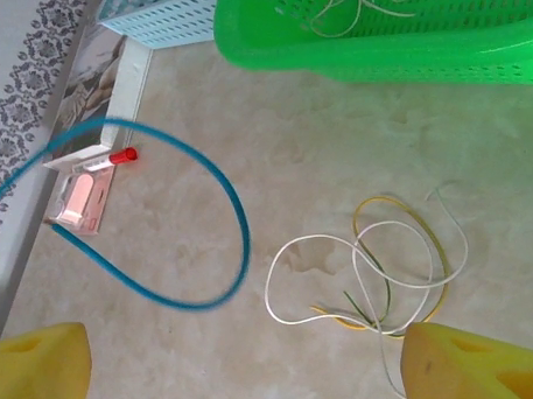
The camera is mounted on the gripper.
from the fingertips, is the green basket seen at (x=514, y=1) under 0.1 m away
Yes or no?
no
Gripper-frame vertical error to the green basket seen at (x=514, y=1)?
up by 0.046 m
